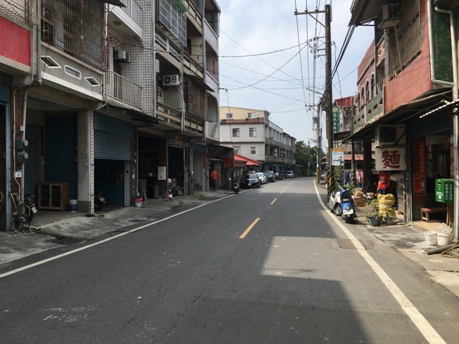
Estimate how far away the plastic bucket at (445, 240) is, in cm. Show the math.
Opposite edges: (436, 239), (452, 239)
Physical span: about 34.2 cm
Span in the image = 452 - 436 = 16 px
Focal length: about 350 px
Depth = focal length * physical span / span in the image = 350 * 34.2 / 16 = 748.1 cm
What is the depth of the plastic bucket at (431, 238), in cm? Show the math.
Opposite edges: (430, 230), (430, 245)
Physical span: about 34.7 cm
Span in the image = 245 - 230 = 15 px
Depth = focal length * physical span / span in the image = 350 * 34.7 / 15 = 809.7 cm
